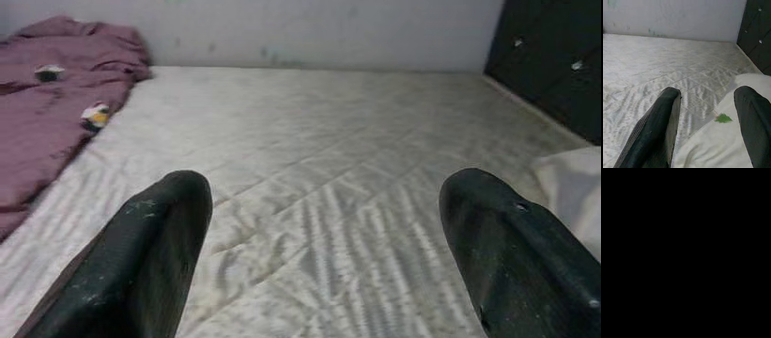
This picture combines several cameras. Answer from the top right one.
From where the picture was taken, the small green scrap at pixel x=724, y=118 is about 16.6 in away.
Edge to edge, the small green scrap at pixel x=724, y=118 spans 1.7 in.
